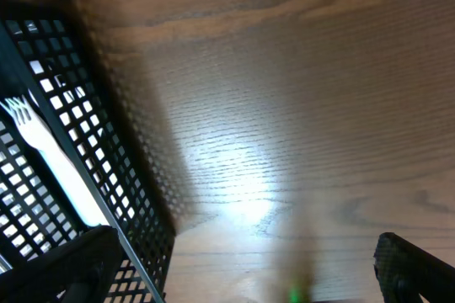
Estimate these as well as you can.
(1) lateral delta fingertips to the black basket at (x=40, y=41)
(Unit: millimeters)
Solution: left by 139 mm
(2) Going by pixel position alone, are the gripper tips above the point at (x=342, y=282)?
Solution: yes
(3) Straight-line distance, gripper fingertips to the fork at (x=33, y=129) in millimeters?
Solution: 263 mm
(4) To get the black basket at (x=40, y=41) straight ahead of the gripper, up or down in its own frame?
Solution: up
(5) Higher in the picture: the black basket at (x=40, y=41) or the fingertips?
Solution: the black basket at (x=40, y=41)
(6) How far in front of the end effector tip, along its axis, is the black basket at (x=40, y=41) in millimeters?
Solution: 125 mm
